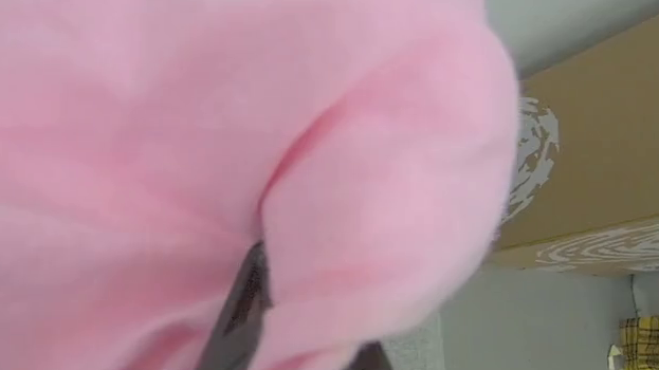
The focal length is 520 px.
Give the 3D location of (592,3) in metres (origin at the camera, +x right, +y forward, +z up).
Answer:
(0.346, 0.709, 0.239)

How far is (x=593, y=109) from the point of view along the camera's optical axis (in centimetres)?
70.2

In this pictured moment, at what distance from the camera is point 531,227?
74.1cm

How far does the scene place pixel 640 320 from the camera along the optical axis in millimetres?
1041

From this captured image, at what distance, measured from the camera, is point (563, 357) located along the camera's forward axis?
95.0 centimetres

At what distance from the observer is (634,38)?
679 millimetres

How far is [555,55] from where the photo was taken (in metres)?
0.821

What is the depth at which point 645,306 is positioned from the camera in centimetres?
108.2

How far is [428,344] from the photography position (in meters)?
0.259

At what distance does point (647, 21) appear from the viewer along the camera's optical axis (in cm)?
66.8
